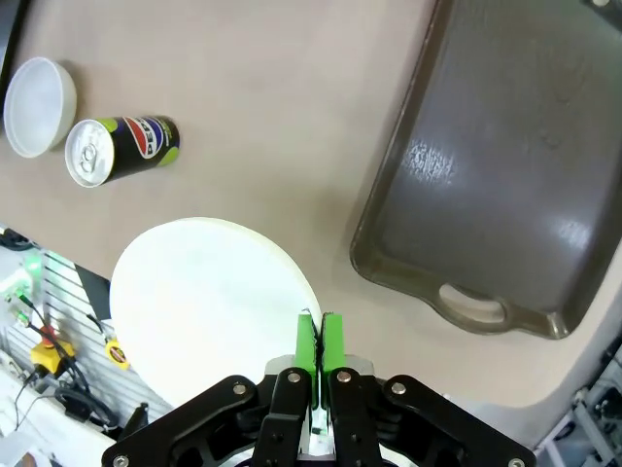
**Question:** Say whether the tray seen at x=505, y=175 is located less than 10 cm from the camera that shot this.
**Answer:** no

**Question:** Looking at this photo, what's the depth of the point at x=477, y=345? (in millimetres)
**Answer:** 362 mm.

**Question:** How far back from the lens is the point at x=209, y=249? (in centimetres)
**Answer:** 14.2 cm from the camera.

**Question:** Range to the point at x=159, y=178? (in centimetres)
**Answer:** About 33.5 cm.

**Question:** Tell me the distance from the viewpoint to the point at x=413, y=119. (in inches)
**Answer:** Its depth is about 11.4 in.

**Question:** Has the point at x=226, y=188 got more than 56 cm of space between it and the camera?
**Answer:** no

